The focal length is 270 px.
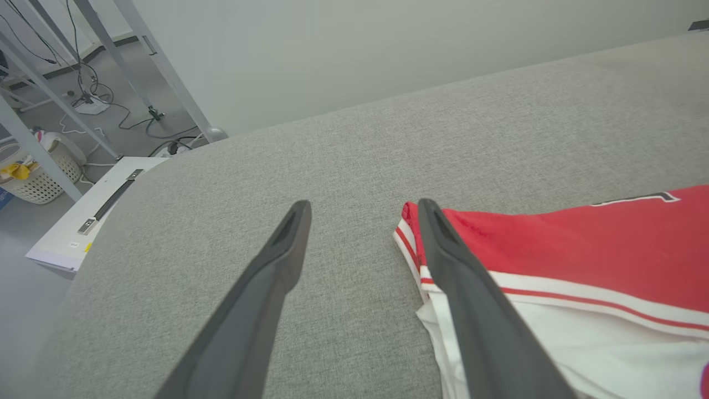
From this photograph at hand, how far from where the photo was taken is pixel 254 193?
27.0cm

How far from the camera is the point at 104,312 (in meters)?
0.22

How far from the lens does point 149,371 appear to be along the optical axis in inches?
7.10

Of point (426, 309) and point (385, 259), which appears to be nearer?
point (426, 309)

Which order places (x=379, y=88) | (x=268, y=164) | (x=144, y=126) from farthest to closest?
1. (x=144, y=126)
2. (x=379, y=88)
3. (x=268, y=164)

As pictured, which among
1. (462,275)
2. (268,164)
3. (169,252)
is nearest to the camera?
(462,275)

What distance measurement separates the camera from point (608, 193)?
20.1 cm

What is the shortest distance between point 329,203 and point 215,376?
191 mm

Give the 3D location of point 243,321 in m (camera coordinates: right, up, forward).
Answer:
(-0.026, -0.031, 0.064)

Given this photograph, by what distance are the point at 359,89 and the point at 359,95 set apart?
0.01m

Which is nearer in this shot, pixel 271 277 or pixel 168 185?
pixel 271 277

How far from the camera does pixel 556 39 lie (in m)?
0.52

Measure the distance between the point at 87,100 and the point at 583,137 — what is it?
211.5 centimetres

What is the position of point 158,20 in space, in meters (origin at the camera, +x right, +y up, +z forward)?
(-0.301, 0.263, 0.401)

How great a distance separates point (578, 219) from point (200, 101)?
0.59 meters

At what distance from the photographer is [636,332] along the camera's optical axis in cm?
13.9

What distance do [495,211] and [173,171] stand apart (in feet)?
1.19

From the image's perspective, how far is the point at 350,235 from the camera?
0.22m

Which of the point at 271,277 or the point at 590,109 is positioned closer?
the point at 271,277

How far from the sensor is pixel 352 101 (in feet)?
1.77

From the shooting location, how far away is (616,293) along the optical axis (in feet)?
0.49

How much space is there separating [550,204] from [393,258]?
0.421 feet

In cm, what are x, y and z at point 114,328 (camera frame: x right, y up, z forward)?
(-19.1, -11.0, 20.7)
